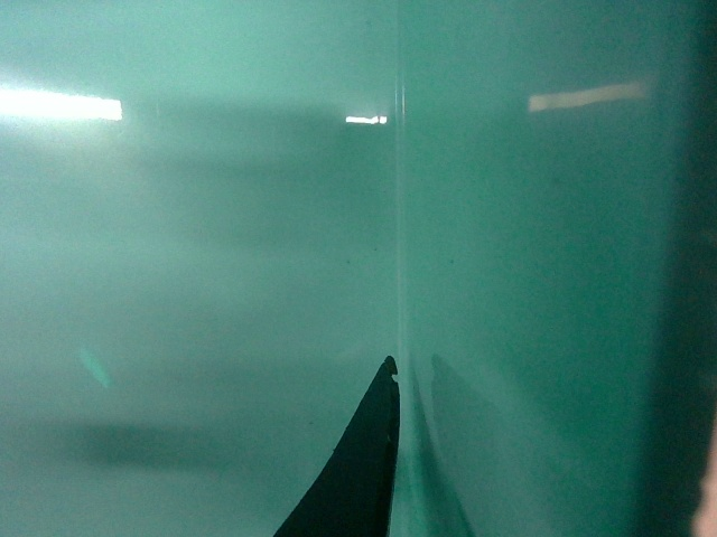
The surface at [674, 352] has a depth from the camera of 0.062 meters.
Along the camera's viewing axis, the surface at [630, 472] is 0.056 meters out.
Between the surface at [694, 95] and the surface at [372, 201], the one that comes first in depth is the surface at [694, 95].
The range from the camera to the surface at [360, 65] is 0.104 meters.
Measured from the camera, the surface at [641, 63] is 0.047 meters away.
